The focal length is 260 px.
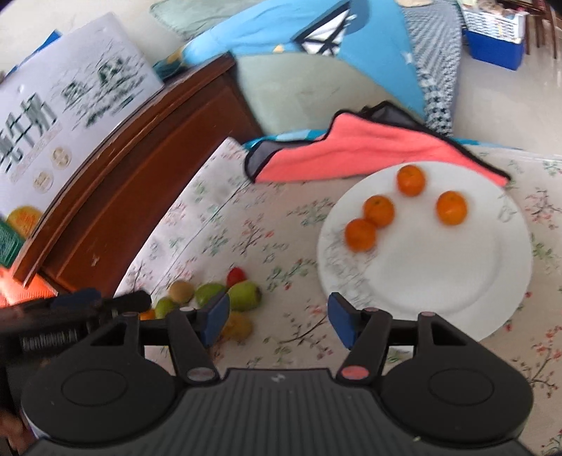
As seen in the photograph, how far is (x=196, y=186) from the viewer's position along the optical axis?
0.394m

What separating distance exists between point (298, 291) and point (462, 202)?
0.579ft

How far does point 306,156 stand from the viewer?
0.325 metres

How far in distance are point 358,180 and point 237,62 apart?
31.5cm

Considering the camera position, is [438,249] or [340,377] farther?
[438,249]

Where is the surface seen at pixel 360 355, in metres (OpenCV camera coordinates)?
(0.023, 0.033, 0.064)

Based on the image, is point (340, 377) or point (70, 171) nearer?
point (340, 377)

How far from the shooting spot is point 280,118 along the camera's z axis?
46.2cm

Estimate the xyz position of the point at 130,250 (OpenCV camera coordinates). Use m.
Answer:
(-0.225, 0.022, 0.355)

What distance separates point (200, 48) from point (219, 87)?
0.116 m

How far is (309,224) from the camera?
0.293m

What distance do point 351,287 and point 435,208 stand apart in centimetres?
11.0

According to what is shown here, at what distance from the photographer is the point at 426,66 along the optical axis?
14.72 inches

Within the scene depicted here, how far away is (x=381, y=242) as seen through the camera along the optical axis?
23.4cm

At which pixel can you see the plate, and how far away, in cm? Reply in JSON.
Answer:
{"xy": [457, 281], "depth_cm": 17.8}

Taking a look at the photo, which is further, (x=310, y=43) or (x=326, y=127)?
(x=326, y=127)

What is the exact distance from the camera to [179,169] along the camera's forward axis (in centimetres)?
39.2

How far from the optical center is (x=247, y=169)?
1.345 ft
